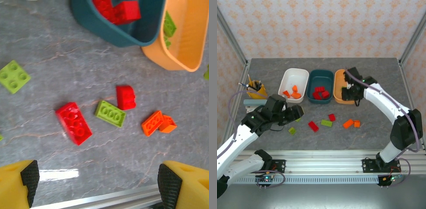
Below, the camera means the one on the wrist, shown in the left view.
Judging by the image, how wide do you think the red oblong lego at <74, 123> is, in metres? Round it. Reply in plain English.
Measured across, the red oblong lego at <74, 123> comes to 0.03 metres.
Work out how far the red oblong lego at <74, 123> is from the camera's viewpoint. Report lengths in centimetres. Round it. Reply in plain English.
The red oblong lego at <74, 123> appears at a camera distance of 27 centimetres.
